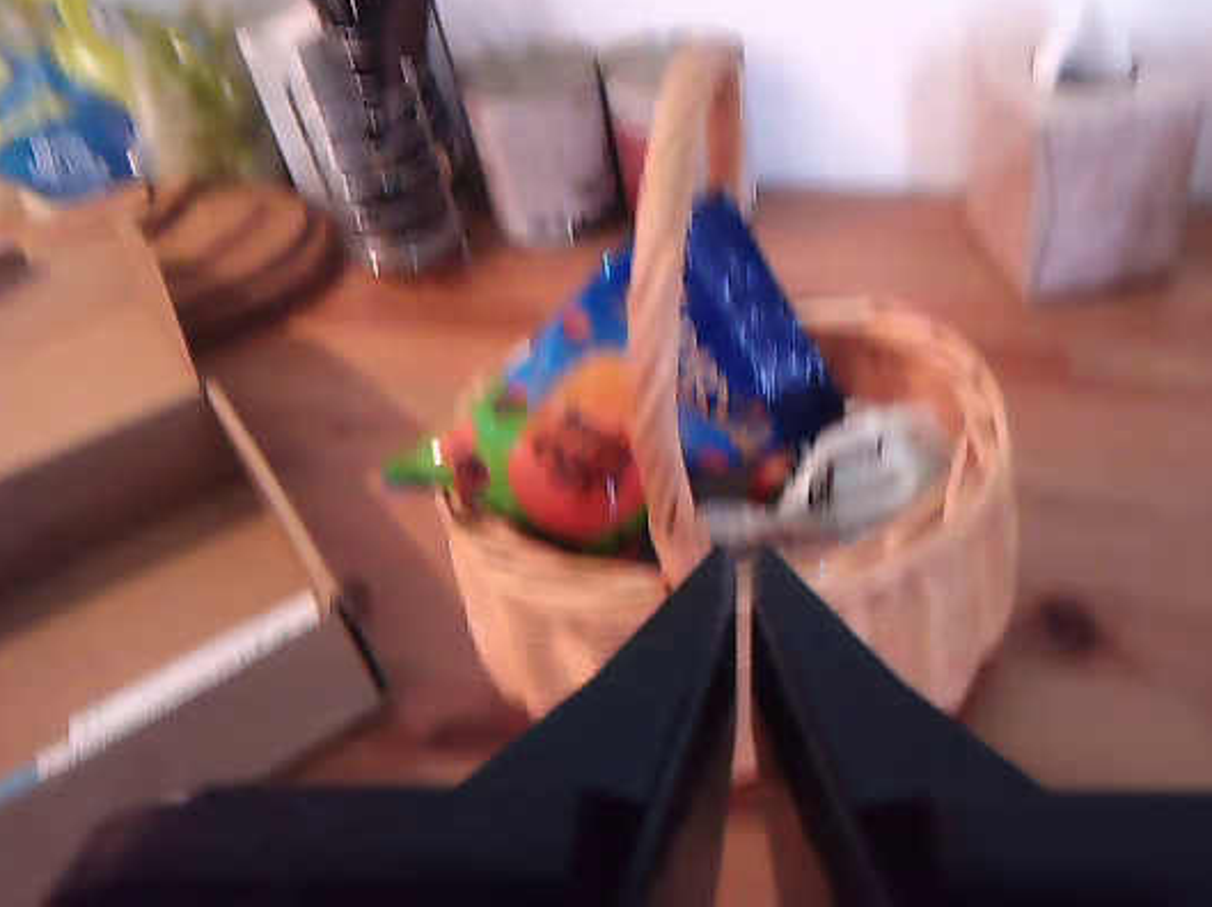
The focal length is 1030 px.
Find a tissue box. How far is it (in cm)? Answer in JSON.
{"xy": [1080, 168], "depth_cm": 58.9}
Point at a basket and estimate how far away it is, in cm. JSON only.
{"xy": [922, 587], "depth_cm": 33.1}
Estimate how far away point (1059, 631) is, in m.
0.44
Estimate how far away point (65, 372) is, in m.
0.62
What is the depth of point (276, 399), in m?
0.64
